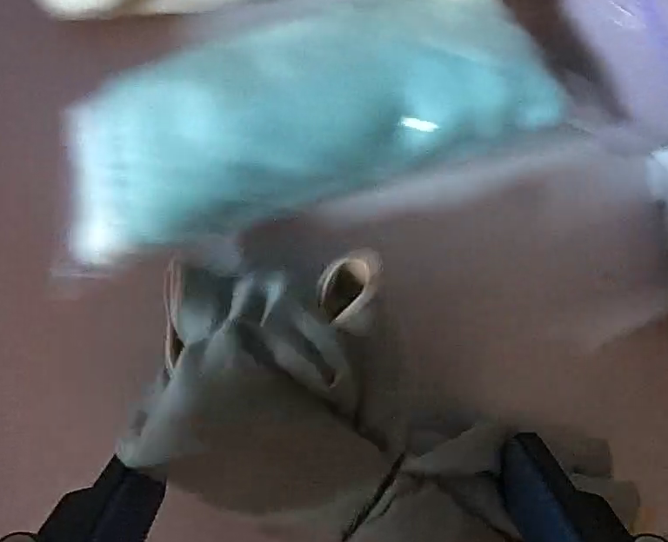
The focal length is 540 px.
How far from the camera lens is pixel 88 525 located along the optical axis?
7.0cm

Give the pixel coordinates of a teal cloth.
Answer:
(302, 112)

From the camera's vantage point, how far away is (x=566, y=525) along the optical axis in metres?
0.07

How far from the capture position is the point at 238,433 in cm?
9.6

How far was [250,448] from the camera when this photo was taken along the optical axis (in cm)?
9.6

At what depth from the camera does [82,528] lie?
6.9cm

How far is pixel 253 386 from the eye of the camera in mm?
98

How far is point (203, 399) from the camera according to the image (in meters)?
0.10
